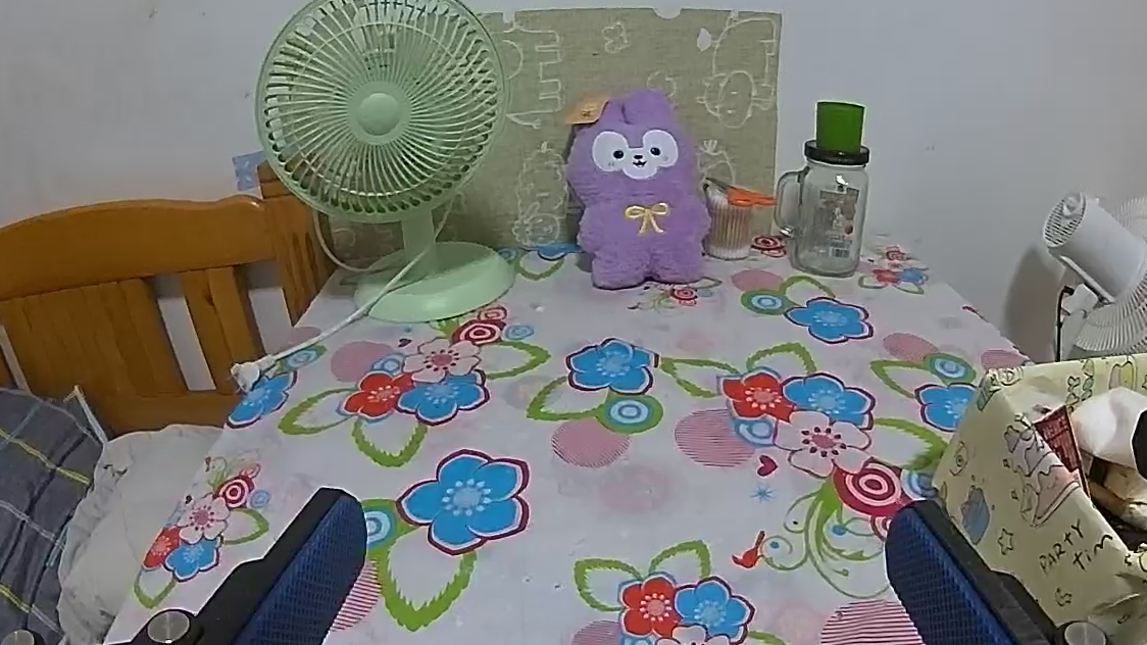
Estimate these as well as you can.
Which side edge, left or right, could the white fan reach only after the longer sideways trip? left
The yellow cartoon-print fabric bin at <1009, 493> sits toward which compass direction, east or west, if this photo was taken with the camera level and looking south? west
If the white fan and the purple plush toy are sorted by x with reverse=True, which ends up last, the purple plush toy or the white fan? the purple plush toy
